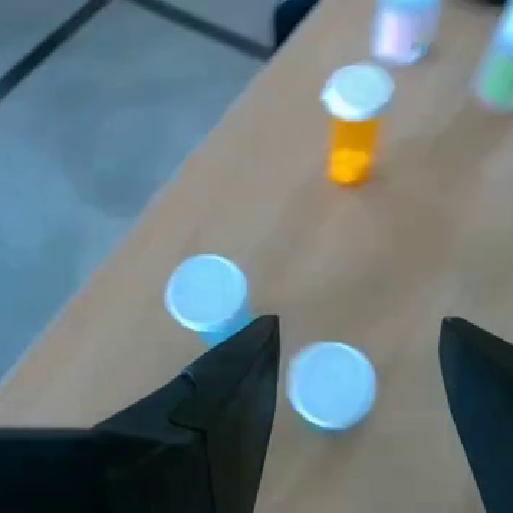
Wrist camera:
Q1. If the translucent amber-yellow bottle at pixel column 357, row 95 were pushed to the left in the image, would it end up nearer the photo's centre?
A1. yes

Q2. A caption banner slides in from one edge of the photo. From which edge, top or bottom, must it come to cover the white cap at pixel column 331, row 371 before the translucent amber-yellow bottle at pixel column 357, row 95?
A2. bottom

